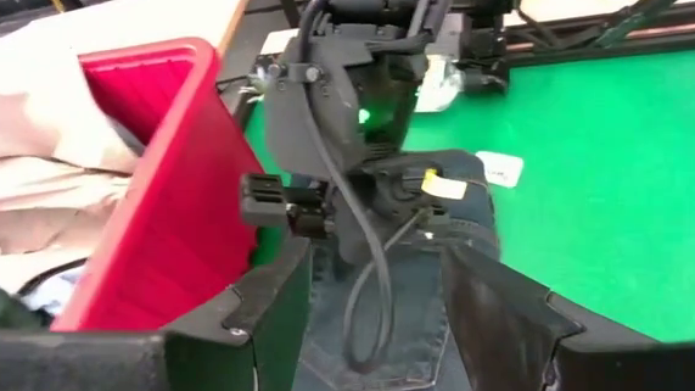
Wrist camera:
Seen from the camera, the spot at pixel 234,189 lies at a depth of 0.408 meters.
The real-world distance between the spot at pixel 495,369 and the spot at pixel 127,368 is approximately 0.070 meters.
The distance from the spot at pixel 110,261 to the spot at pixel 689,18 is 0.690 meters.
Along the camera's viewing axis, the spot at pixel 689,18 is 0.506 meters out.
